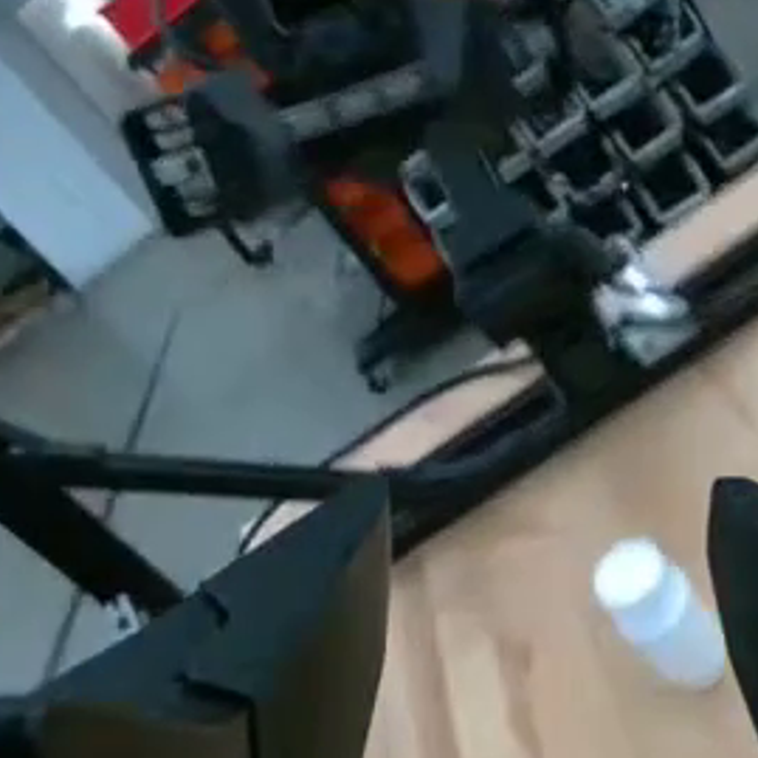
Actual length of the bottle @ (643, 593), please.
Approximately 0.085 meters
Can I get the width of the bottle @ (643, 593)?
Approximately 0.038 meters
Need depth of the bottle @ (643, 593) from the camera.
Approximately 0.418 meters
